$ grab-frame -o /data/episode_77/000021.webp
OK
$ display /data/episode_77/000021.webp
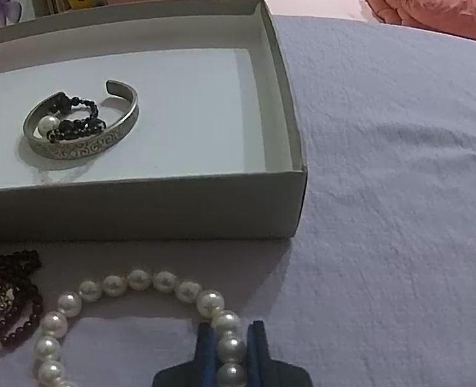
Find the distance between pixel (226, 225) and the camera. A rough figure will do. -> I'd say 146 mm.
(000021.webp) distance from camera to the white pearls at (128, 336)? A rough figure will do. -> I'd say 126 mm.
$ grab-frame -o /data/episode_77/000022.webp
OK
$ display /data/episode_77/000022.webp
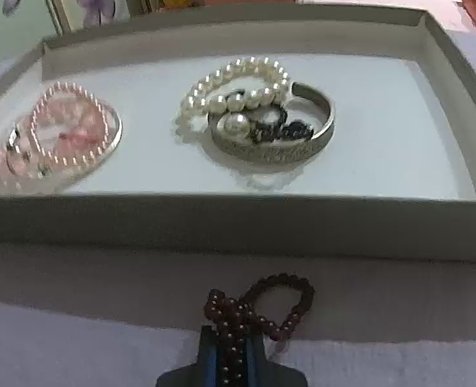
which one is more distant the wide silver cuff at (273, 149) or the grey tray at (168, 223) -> The wide silver cuff is deeper.
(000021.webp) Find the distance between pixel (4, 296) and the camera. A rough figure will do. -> Around 133 mm.
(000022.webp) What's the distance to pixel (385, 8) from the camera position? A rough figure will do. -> Roughly 262 mm.
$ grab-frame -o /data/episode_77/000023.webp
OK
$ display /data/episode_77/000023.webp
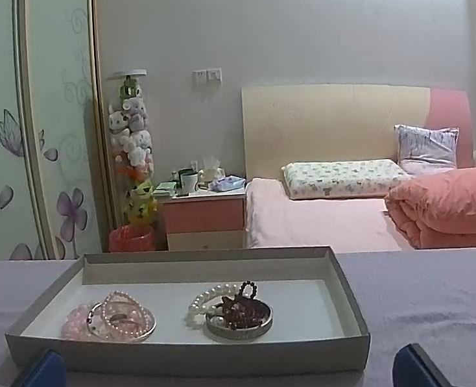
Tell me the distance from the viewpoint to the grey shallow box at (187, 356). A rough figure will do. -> It's 296 mm away.
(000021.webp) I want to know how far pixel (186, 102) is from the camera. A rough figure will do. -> Maybe 228 mm.
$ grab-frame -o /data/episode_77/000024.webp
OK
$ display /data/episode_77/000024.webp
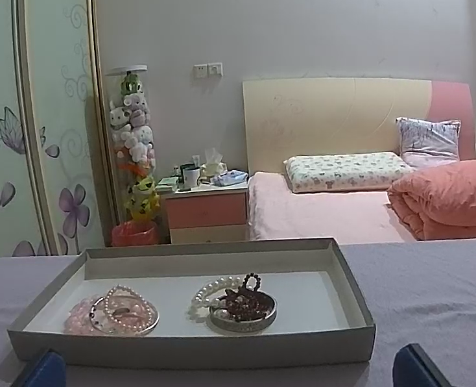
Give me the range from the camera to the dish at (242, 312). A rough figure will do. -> It's 370 mm away.
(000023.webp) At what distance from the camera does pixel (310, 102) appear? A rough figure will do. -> Somewhere near 2295 mm.
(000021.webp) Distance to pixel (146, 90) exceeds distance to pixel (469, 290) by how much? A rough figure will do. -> 102 mm more distance.
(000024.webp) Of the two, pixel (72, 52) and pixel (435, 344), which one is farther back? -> My answer is pixel (72, 52).
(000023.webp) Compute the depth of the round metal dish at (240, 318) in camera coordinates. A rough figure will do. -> 372 mm from the camera.
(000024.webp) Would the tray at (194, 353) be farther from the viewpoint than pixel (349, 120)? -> no
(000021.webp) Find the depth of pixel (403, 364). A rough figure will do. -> Around 118 mm.
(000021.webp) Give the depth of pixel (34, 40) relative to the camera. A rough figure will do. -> Roughly 284 mm.
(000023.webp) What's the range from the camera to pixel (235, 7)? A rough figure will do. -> The camera is 2246 mm from pixel (235, 7).
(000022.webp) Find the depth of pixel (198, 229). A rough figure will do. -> It's about 145 mm away.
